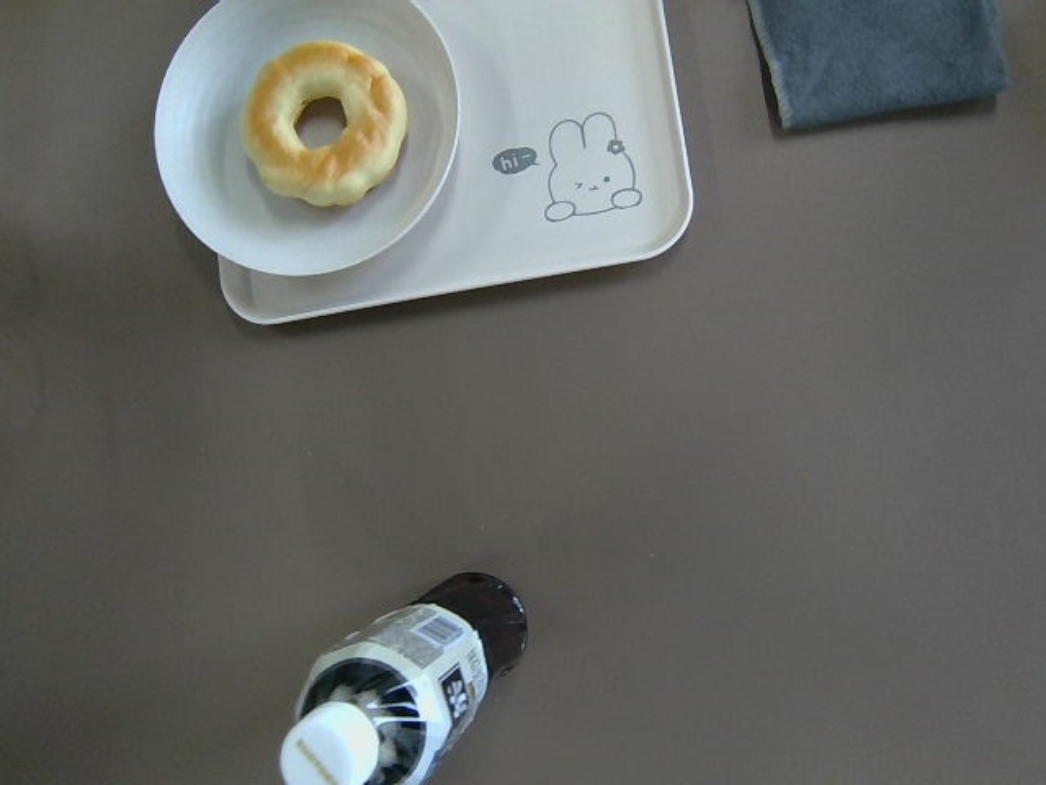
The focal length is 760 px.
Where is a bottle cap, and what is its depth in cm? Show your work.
Position in the image: (332, 748)
Endpoints: (283, 743), (378, 743)
Span in the image = 378 - 283 = 95 px
True span ≈ 3.2 cm
Distance from the camera = focal length × true span / span in the image = 760 × 3.2 / 95 = 25.6 cm
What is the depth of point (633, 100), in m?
0.465
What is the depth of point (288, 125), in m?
0.475
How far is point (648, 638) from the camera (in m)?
0.442
